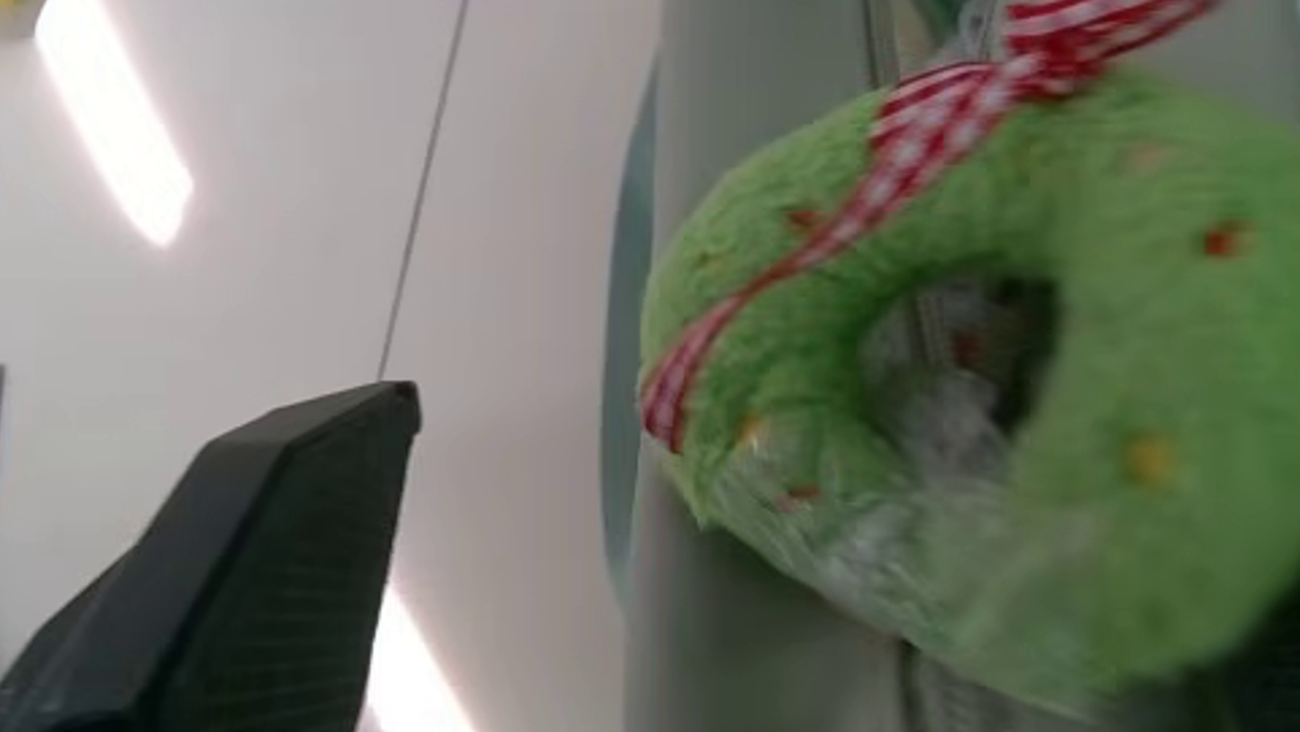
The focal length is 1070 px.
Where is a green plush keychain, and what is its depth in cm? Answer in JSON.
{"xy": [1101, 544], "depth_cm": 6.8}
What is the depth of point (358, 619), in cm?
8.6
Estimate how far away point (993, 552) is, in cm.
7.2
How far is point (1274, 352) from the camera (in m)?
0.066
